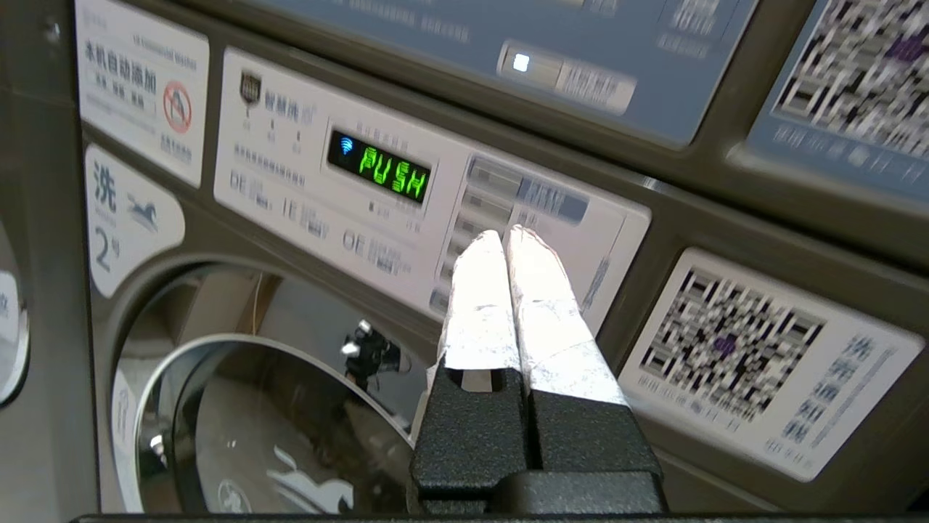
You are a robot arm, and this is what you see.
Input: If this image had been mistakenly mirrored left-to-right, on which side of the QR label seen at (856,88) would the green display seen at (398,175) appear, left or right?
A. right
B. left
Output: A
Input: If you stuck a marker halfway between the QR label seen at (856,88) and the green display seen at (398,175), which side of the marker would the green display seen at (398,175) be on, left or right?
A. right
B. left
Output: B
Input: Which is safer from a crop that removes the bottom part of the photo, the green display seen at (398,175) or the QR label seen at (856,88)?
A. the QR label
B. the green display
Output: A
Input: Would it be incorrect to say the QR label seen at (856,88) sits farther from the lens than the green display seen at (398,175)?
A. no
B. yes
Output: B
